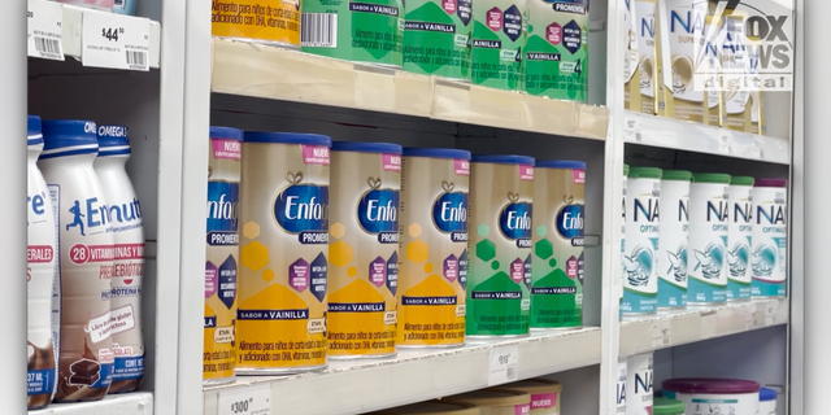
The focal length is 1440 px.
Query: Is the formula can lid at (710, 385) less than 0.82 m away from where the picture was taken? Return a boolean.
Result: false
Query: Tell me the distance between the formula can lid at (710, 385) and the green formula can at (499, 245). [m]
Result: 0.64
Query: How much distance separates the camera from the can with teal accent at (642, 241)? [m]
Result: 1.72
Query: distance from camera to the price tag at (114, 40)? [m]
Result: 1.00
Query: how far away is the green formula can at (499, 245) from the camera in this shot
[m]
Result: 1.43
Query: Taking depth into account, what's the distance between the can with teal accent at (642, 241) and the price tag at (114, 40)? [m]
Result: 0.88
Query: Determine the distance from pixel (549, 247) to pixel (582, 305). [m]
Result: 0.11
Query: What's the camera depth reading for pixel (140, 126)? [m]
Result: 1.05
